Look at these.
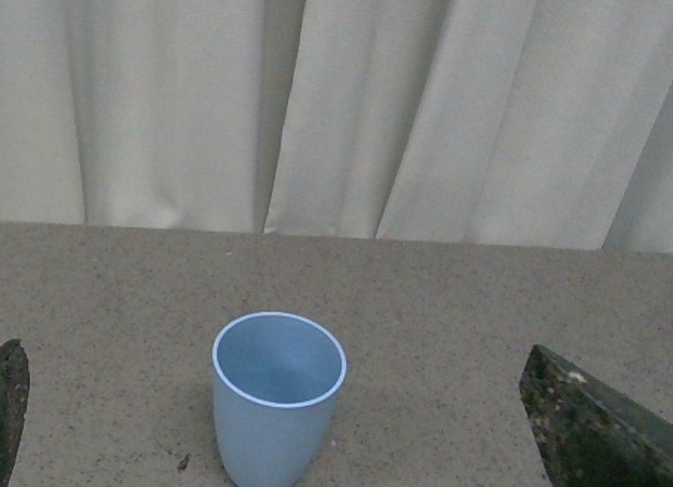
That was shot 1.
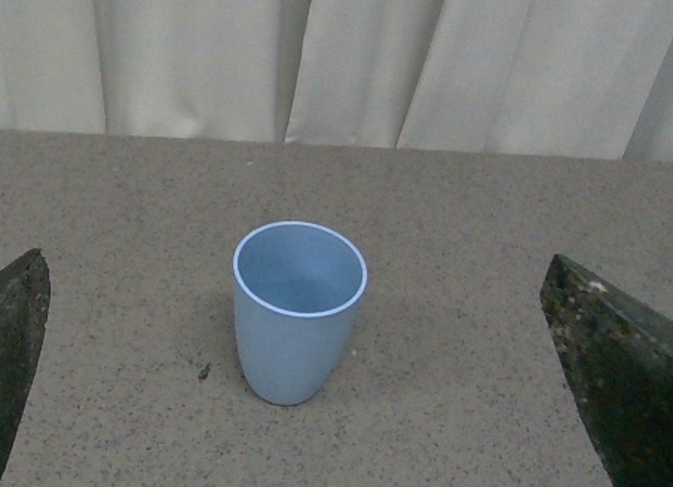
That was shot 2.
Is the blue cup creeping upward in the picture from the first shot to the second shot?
yes
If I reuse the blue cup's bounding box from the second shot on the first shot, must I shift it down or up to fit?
down
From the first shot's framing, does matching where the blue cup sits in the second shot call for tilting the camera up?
no
